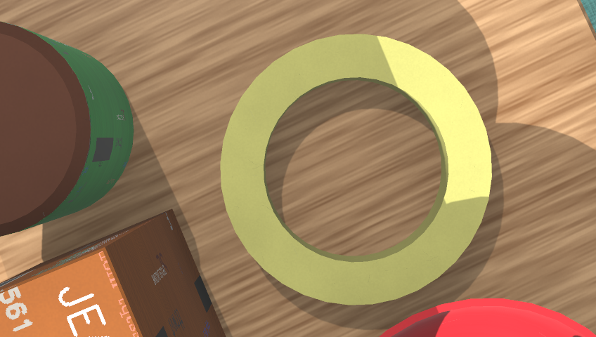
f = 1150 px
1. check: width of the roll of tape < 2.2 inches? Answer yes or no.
No.
